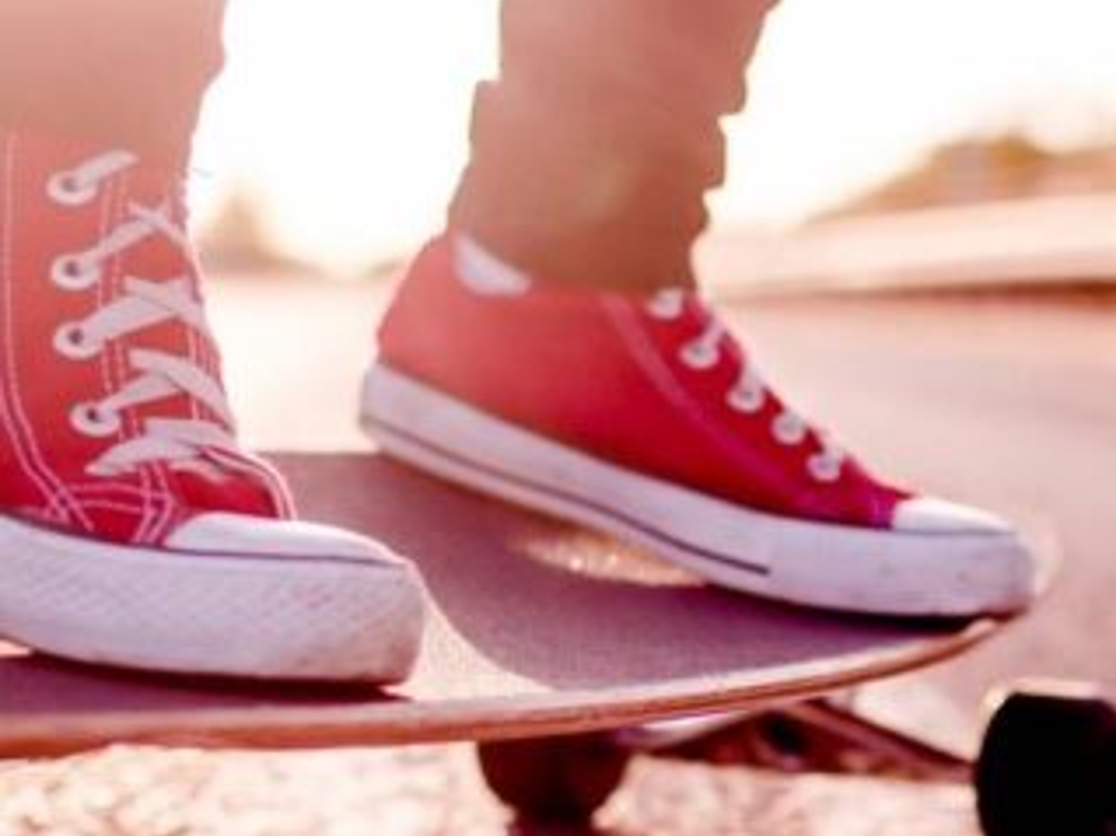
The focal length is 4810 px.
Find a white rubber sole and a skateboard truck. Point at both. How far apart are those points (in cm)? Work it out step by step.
White rubber sole: pixel (701, 522), depth ~ 158.0 cm
Skateboard truck: pixel (1009, 767), depth ~ 164.1 cm
Gap across the image ~ 13.0 cm
Depth gap = 164.1 - 158.0 = 6.1 cm
Distance = sqrt(gap across the image**2 + depth gap**2) = sqrt(13.0**2 + 6.1**2) = 14.4 cm
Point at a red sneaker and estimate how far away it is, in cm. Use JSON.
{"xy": [659, 445], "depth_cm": 158.2}
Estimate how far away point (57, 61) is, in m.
1.331
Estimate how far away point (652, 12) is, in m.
1.570
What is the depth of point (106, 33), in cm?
133.4
